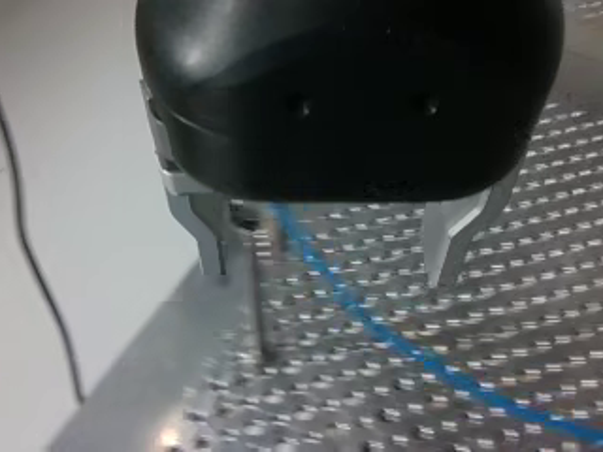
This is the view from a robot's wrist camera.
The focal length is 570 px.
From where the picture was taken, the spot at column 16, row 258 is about 40 centimeters away.
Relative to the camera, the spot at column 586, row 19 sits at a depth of 53 centimeters.
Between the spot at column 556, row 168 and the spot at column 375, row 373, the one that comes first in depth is the spot at column 375, row 373.
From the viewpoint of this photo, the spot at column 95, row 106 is 48 centimeters away.
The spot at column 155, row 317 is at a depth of 35 centimeters.
